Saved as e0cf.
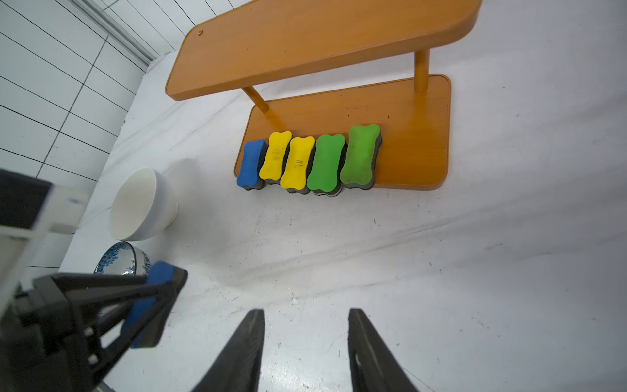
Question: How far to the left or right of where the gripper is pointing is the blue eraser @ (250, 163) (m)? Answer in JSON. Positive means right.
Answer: {"right_m": -0.082}

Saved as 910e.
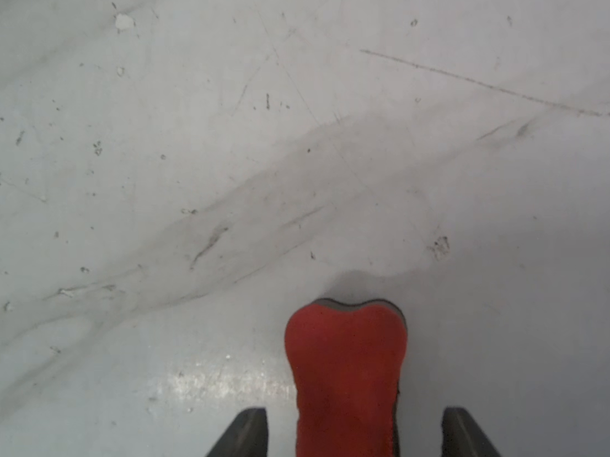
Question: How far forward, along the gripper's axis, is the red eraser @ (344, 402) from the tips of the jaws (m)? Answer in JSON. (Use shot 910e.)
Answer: {"estimate_m": 0.011}

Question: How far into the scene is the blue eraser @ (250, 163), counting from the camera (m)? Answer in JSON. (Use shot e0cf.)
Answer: {"estimate_m": 0.322}

